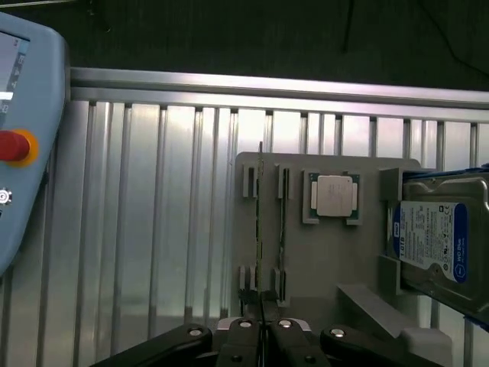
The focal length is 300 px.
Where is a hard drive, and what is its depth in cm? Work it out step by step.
Pixel: (439, 241)
Edges: (438, 173), (438, 300)
Size in the image = 300 - 173 = 127 px
Real size: about 10.4 cm
Distance from the camera = focal length * real size / size in the image = 300 * 10.4 / 127 = 24.6 cm
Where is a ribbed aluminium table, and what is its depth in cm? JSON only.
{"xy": [153, 228], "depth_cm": 33.3}
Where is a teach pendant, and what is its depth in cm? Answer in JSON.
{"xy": [27, 138], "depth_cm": 29.1}
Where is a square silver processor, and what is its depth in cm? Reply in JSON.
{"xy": [332, 195], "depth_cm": 31.8}
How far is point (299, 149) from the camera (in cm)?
34.0
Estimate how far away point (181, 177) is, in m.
0.336
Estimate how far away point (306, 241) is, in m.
0.328
